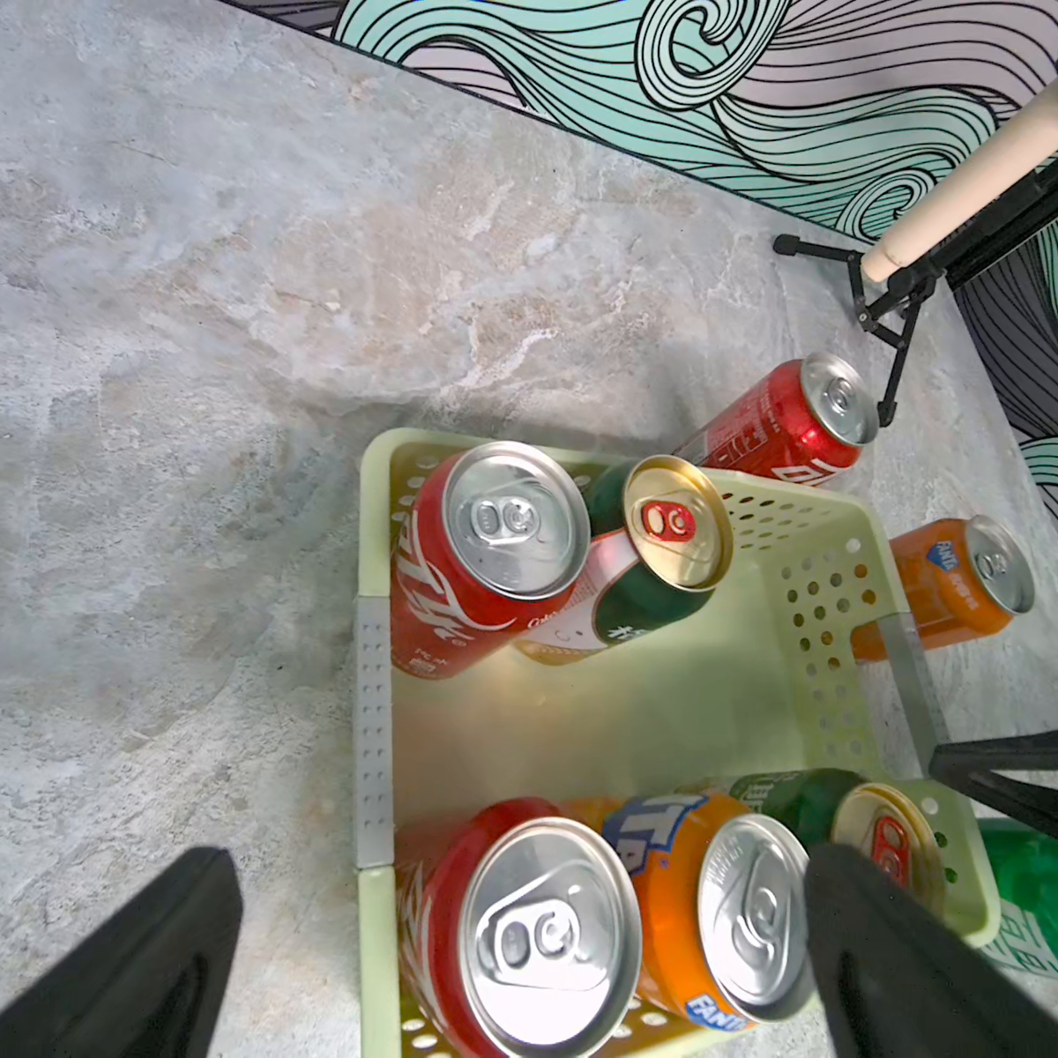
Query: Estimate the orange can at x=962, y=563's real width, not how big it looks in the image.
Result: 0.069 metres
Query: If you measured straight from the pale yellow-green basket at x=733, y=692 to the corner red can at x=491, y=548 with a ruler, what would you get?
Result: 0.229 metres
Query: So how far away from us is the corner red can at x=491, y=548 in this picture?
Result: 0.193 metres
